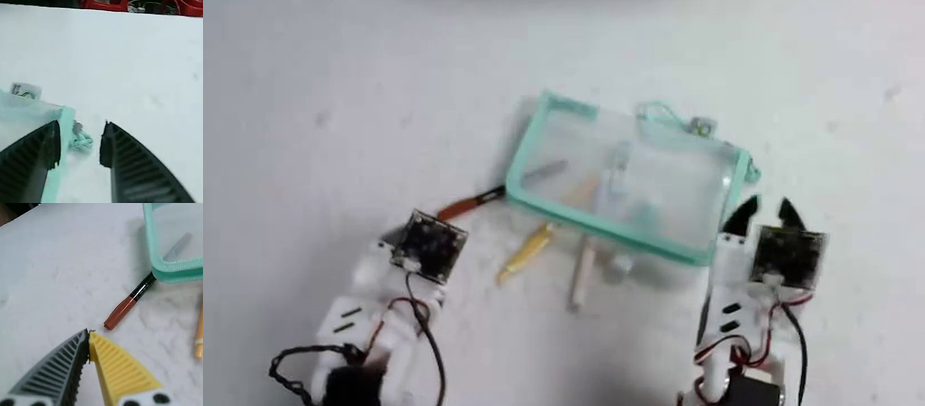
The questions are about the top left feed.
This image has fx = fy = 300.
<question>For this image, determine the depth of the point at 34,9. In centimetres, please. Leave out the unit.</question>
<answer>42.1</answer>
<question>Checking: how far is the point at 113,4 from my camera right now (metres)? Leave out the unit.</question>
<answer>1.794</answer>
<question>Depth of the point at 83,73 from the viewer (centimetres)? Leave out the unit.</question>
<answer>33.9</answer>
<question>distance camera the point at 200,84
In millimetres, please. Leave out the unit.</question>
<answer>372</answer>
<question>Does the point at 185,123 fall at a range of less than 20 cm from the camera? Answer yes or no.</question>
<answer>No</answer>
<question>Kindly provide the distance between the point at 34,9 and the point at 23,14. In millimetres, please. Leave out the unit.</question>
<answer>21</answer>
